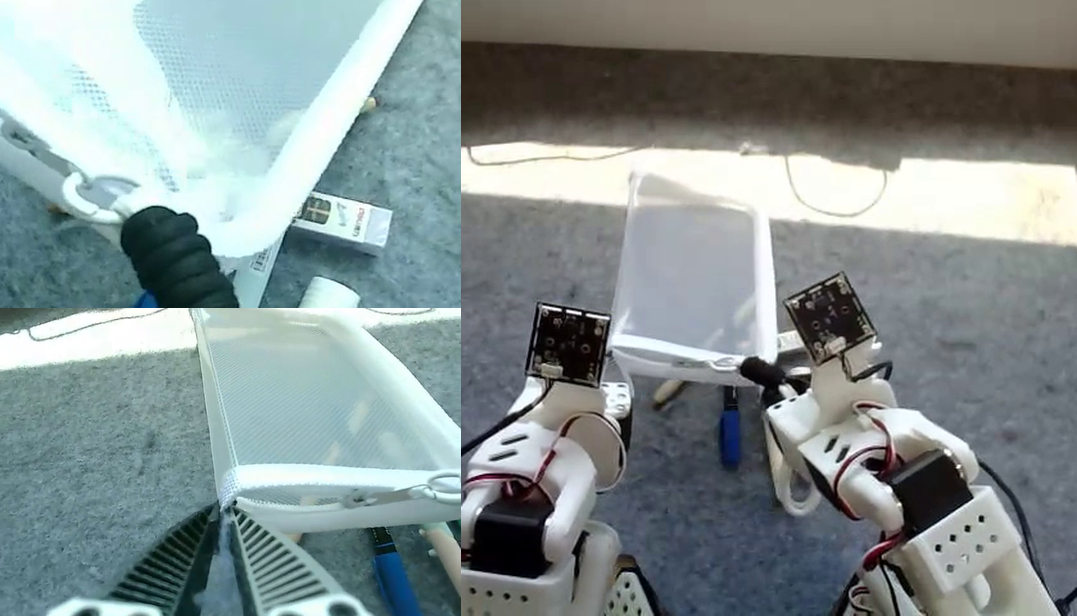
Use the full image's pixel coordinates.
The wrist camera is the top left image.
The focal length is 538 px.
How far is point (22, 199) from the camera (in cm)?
23.2
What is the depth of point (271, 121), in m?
0.231
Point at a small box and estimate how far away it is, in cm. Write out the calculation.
Location: (342, 221)
Opposite edges: (336, 240), (350, 199)
Span in pixels = √((350 - 336)² + (240 - 199)²) = 43 px
Real span ≈ 1.7 cm
Depth = focal length × real span / span in pixels = 538 × 1.7 / 43 = 21.3 cm
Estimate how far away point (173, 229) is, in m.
0.117
